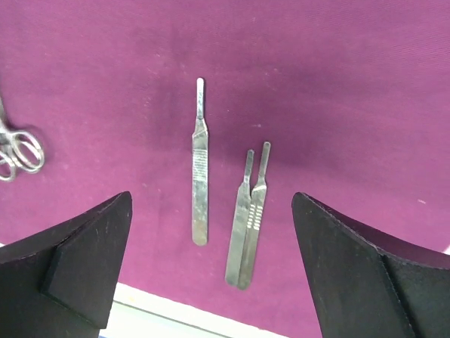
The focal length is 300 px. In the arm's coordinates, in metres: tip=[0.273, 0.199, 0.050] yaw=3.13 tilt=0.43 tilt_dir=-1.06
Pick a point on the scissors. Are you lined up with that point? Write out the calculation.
Scissors: pixel (2, 157)
Spot straight below the gripper: (225, 165)
Error right in the picture ≈ -0.166 m
Error up in the picture ≈ -0.013 m, ignoring height (the point only appears above the landing spot because of the viewpoint)
Picture right, in the arm's axes = (cos(yaw), sin(yaw)) = (cos(3.13), sin(3.13)) = (-1.000, 0.012)
Picture up, in the arm's axes = (-sin(yaw), cos(yaw)) = (-0.012, -1.000)
Move = error right · picture right + error up · picture up = -0.166 · (-1.000, 0.012) + (-0.013) · (-0.012, -1.000) = (0.166, 0.011) m
Target = tip + move = (0.273, 0.199) + (0.166, 0.011) = (0.439, 0.210) m
Distance to move = √(0.166² + 0.011²) = 0.166 m
Lined up (within 0.02 m)? 0.166 ≥ 0.02, so no
